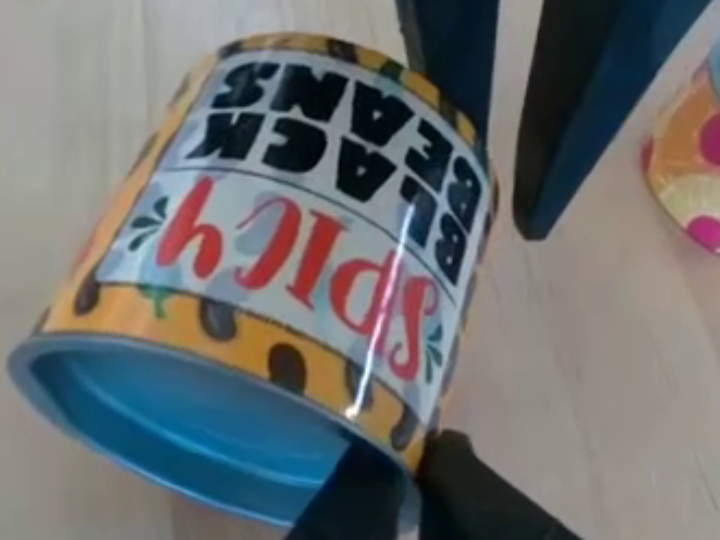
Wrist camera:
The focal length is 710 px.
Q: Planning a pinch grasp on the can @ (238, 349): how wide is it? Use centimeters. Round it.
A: approximately 5 centimeters
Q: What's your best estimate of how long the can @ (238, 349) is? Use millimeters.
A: approximately 78 millimeters
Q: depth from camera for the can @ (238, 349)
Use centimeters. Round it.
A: approximately 8 centimeters
